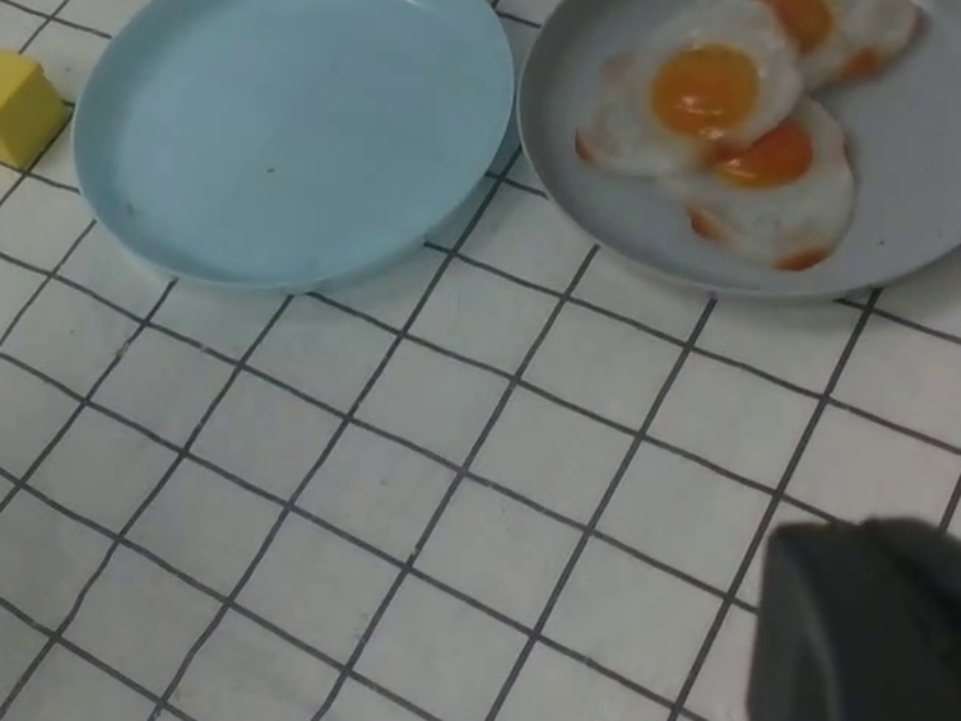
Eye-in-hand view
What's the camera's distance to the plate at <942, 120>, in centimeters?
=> 52.3 cm.
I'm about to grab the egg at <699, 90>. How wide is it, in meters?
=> Around 0.088 m, I'd say.
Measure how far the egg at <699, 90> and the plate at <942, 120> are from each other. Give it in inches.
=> I get 3.5 in.
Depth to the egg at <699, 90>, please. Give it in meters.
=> Around 0.533 m.
